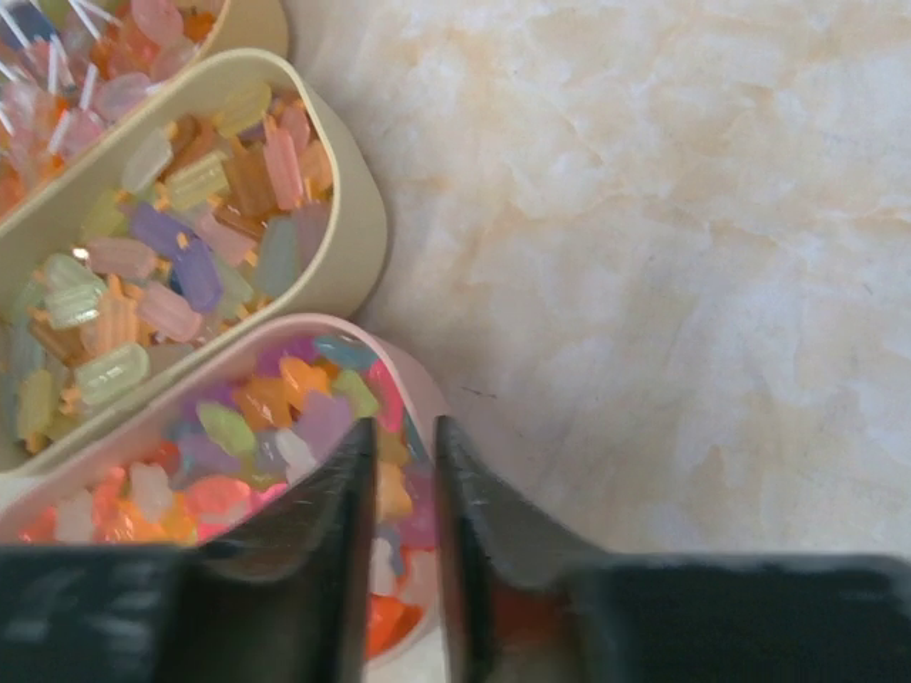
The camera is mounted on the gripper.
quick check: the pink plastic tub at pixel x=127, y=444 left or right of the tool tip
left
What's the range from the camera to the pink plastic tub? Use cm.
21.2
